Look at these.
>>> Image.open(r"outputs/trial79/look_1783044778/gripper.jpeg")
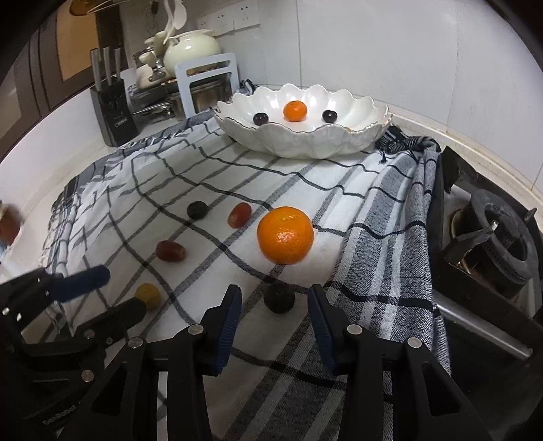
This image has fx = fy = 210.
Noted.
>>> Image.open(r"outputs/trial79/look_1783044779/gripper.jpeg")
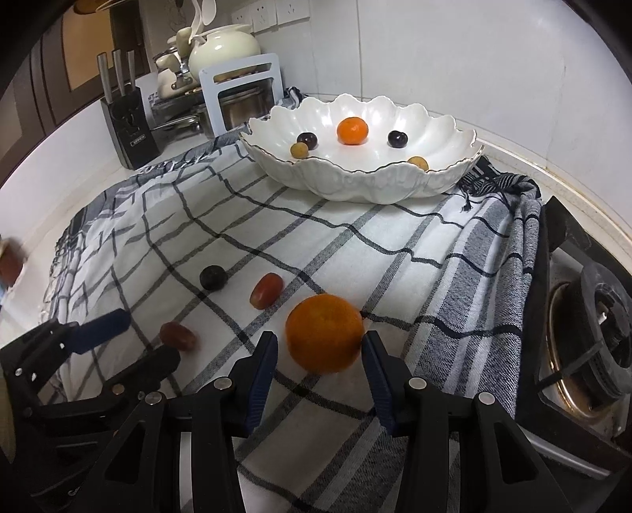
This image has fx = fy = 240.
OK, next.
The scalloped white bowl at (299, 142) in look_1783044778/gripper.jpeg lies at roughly 8.5 inches from the camera.
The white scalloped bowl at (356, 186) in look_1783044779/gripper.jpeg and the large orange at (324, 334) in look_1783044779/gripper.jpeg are 4.6 inches apart.
